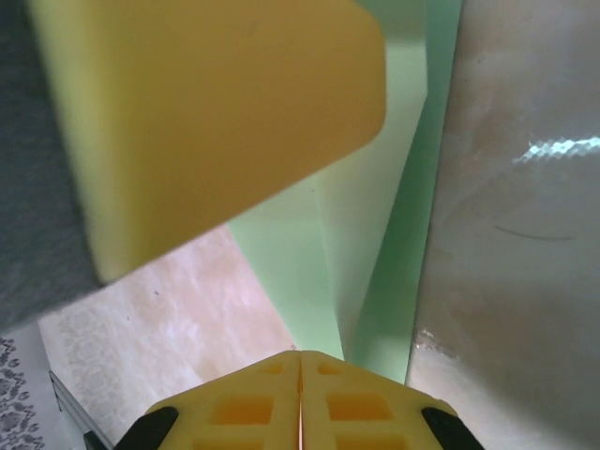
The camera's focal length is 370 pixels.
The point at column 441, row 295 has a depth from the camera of 9 cm.
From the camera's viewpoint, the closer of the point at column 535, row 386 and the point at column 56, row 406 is the point at column 535, row 386.
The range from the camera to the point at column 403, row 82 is 8 cm.
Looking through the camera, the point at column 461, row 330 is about 9 cm away.
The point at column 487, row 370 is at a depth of 9 cm.
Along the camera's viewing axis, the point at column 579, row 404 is 7 cm out.
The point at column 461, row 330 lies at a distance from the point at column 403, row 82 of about 6 cm.
